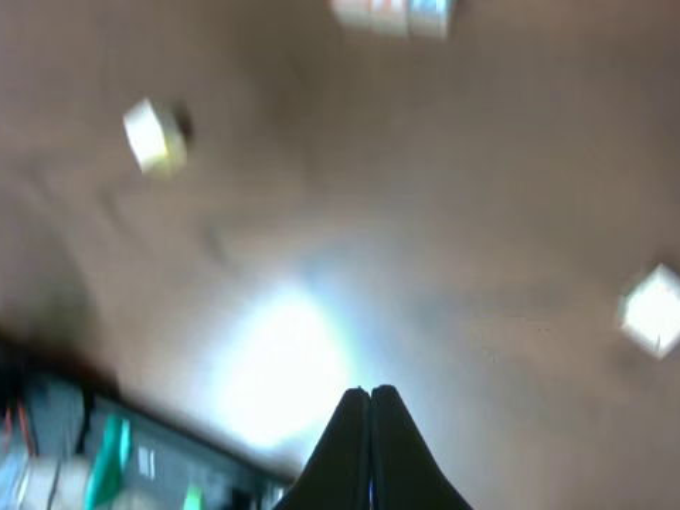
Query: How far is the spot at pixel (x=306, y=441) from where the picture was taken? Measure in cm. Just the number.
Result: 36.8
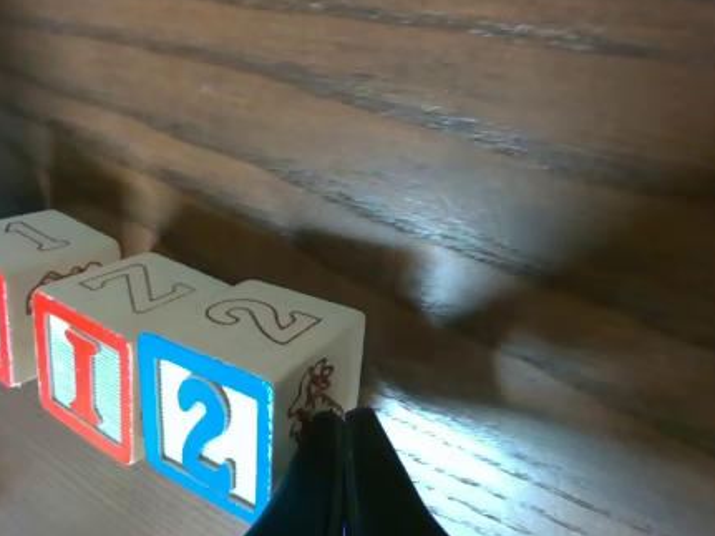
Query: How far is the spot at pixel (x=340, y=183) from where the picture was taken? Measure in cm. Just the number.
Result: 9.9
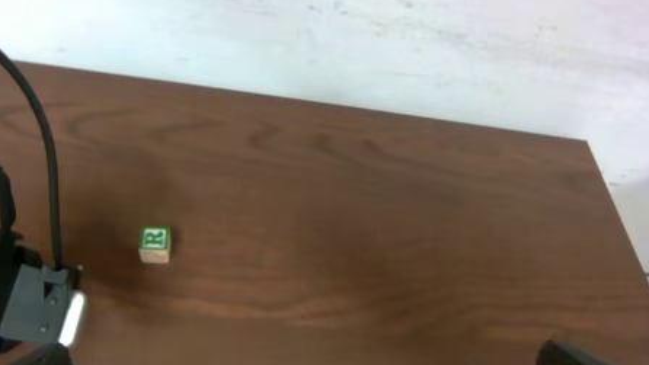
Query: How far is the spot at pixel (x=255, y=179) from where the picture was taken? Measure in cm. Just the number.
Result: 61.7
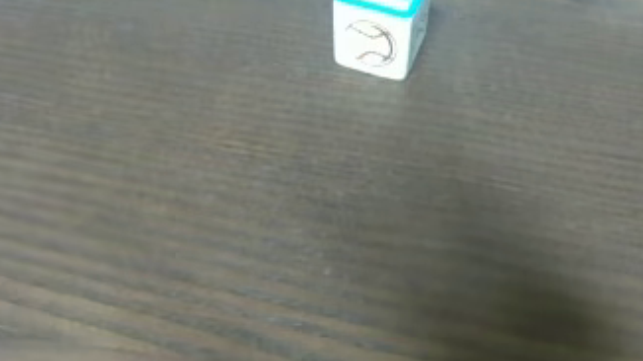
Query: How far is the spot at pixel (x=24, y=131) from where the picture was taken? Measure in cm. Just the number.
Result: 24.2
